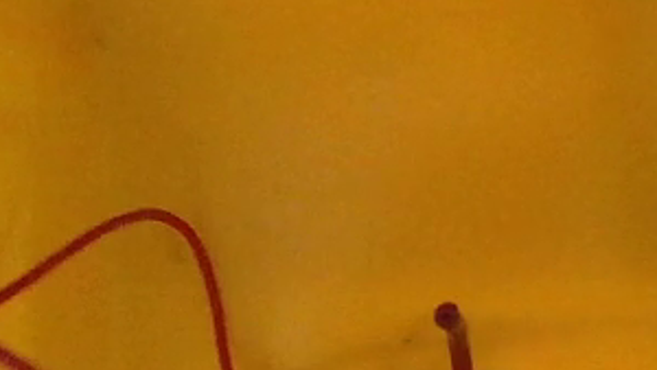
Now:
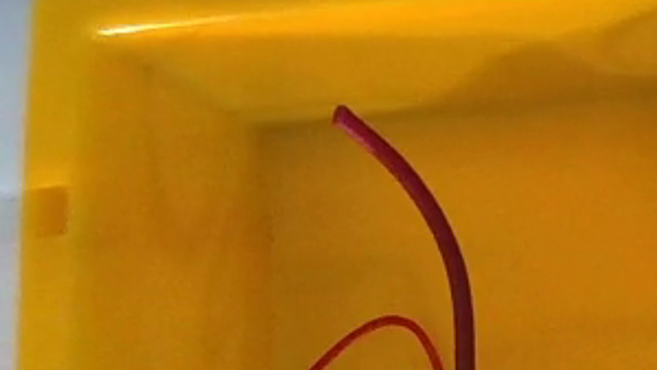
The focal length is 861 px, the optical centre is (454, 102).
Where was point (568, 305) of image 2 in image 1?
[481, 117]
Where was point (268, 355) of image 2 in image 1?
[101, 189]
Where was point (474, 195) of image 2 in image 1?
out of view
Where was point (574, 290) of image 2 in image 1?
[489, 98]
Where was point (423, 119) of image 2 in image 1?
out of view
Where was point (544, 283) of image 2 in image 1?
[451, 91]
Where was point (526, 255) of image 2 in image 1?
[429, 57]
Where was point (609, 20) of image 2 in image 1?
out of view
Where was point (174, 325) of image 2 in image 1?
out of view
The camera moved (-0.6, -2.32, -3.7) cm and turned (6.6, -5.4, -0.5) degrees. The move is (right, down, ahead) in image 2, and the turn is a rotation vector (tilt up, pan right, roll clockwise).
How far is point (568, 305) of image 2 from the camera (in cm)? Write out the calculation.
Same point in image 1: (481, 117)
Lens distortion: small
Corrected for the turn = (481, 117) rotated by (-6.6, 5.4, 0.5) degrees = (563, 218)
Shift in y = 218 - 305 = -87 px
Pixels from centre = 218 - 102 = 116 px
Depth = (focal length * move down - pixels from centre * move ahead) / shift = (861 * (-2.32) - 116 * (-3.7)) / (-87) = (-1997.52 - (-429.2)) / (-87) = -1568.32 / (-87) = 18.0 cm
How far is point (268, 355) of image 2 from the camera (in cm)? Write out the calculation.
Same point in image 1: (101, 189)
Lens distortion: small
Corrected for the turn = (101, 189) rotated by (-6.6, 5.4, 0.5) degrees = (186, 284)
Shift in x = 186 - 268 = -82 px
Pixels from centre = 186 - 454 = -268 px
Depth = (focal length * move right - pixels from centre * move ahead) / shift = (861 * (-0.6) - (-268) * (-3.7)) / (-82) = (-516.6 - 991.6) / (-82) = -1508.2 / (-82) = 18.4 cm
